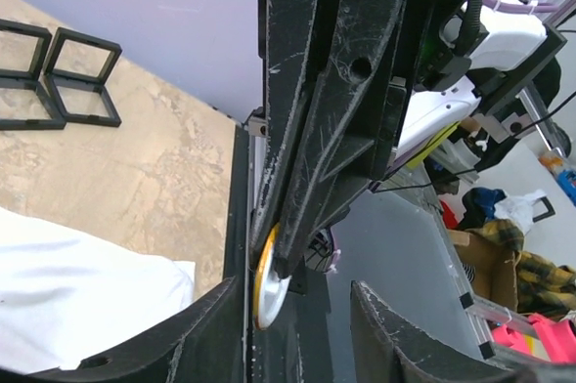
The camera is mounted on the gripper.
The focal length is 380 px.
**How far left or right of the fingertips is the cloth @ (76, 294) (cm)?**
Left by 20.5 centimetres.

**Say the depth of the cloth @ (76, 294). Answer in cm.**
Roughly 33.7 centimetres.

